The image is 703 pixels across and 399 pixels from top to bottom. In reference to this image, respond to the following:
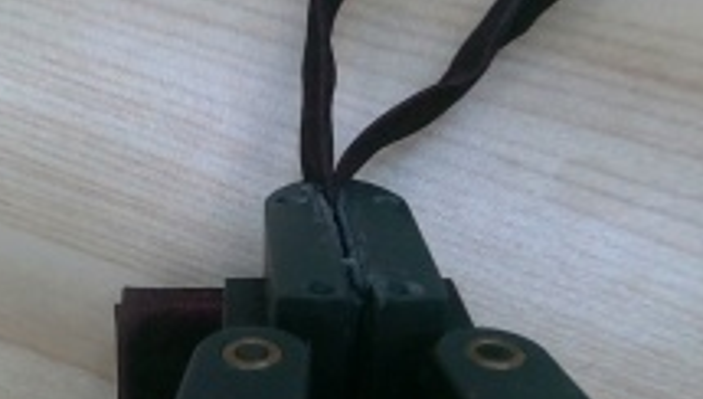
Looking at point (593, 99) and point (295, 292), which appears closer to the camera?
point (295, 292)

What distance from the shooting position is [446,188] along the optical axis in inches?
5.04

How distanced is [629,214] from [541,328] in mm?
25

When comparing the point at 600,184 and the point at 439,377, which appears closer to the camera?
the point at 439,377

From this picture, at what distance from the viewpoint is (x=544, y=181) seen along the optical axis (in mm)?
129

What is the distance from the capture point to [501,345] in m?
0.077

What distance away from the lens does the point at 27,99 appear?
0.414 feet

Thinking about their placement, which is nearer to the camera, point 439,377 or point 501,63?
point 439,377

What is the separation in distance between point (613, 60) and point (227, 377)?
0.320ft

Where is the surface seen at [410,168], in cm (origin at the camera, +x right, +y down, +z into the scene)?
(1.0, -0.6, 12.8)

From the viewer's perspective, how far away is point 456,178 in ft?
0.421

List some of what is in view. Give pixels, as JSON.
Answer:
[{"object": "dark maroon braided cord", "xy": [508, 1]}]

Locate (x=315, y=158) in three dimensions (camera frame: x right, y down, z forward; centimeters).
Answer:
(-0.6, -0.6, 11.2)

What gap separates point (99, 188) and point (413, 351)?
0.071 meters

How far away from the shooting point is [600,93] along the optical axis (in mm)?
132

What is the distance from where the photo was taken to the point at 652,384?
0.407 ft

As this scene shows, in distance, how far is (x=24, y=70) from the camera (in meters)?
0.127

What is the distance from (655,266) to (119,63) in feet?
0.332
